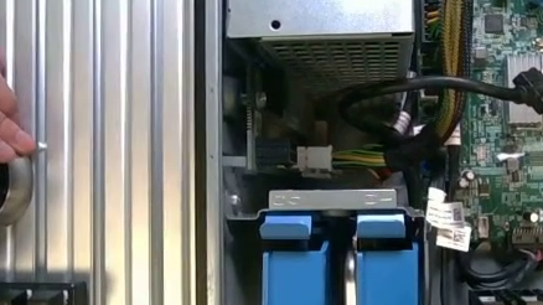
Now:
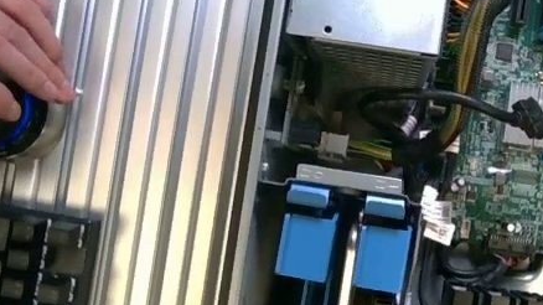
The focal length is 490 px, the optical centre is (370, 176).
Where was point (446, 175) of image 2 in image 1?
[452, 171]
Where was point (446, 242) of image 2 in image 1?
[464, 247]
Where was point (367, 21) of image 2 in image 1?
[321, 7]
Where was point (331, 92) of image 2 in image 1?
[305, 100]
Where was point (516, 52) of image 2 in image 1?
[507, 22]
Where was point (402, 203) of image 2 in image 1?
[400, 218]
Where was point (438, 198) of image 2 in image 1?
[446, 200]
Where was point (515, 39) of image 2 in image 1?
[503, 7]
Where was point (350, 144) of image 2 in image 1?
[334, 156]
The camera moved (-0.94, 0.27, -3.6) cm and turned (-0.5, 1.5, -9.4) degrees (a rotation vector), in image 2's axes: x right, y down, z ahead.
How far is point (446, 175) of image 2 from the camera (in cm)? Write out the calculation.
In image 1: (452, 171)
Lens distortion: small
Without the rotation = (452, 171) rotated by (0.5, -1.5, 9.4) degrees = (439, 179)
Parallax in x = 439 - 446 = -7 px, too small to triangulate
Estimated depth ~ 29.0 cm
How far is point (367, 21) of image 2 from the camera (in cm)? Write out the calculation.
In image 1: (321, 7)
Lens distortion: small
Without the rotation = (321, 7) rotated by (0.5, -1.5, 9.4) degrees = (337, -5)
Parallax in x = 337 - 367 = -30 px
Pixels from centre = 337 - 370 = -33 px
Depth = (focal length * move right - pixels from centre * move ahead) / parallax = (490 * (-0.94) - (-33) * (-3.6)) / (-30) = (-460.6 - 118.8) / (-30) = -579.4 / (-30) = 19.3 cm
